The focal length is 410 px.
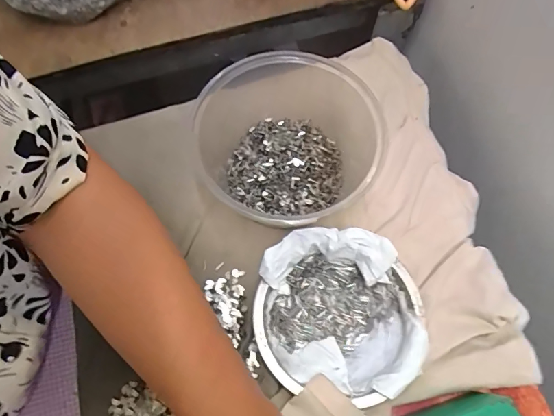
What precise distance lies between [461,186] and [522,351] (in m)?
0.150

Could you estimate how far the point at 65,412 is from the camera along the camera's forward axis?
11.64 inches

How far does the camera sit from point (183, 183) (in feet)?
1.199

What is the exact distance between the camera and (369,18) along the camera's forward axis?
17.21 inches

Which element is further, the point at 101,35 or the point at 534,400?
the point at 101,35

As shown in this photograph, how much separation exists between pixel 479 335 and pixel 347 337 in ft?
0.326

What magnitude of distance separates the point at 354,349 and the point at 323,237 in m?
0.088

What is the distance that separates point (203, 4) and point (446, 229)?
307 millimetres

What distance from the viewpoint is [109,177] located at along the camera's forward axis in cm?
25.8

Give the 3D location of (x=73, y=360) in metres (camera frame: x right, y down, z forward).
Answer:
(-0.153, 0.115, 0.306)

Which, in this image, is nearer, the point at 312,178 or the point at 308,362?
the point at 308,362

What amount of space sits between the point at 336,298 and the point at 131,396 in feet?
0.553

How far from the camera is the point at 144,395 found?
0.294 metres

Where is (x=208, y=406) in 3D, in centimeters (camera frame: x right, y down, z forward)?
(-3.5, 10.1, 20.7)

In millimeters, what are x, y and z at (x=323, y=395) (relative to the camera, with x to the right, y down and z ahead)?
(31, 126, 273)

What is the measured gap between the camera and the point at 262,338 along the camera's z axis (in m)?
0.295

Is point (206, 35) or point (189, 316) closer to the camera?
point (189, 316)

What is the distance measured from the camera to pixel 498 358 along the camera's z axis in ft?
0.967

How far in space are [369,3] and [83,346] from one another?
0.410m

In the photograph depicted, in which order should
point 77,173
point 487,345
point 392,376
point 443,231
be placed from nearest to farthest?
point 77,173 → point 392,376 → point 487,345 → point 443,231

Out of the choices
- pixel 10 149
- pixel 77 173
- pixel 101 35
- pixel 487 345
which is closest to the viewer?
pixel 10 149

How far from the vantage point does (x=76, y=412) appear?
29.6 centimetres

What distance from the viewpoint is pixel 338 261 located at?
33.3cm
